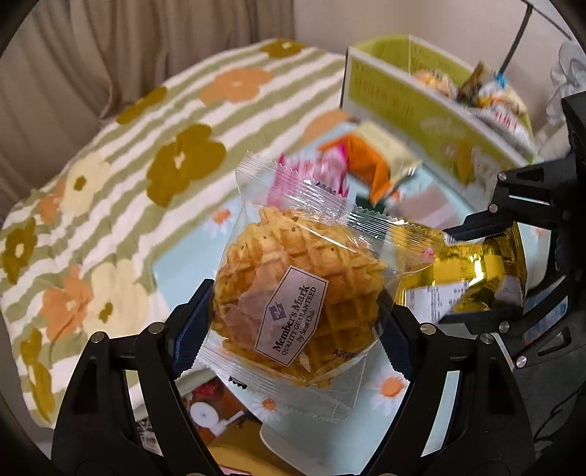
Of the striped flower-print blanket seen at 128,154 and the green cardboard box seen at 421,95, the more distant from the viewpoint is the striped flower-print blanket.
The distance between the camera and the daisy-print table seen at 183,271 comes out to 9.7 inches.
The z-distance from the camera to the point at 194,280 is 9.4 inches.
